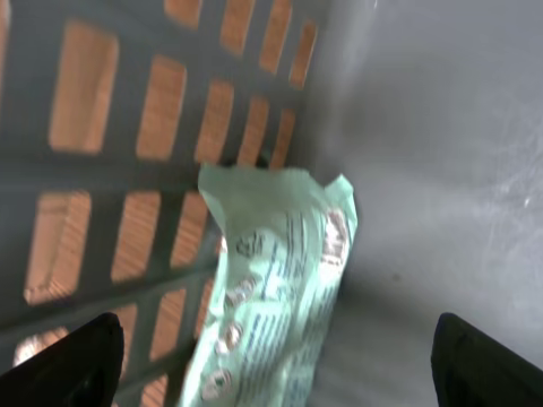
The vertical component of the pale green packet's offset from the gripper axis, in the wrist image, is 0.007 m up.
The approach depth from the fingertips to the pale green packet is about 0.049 m.
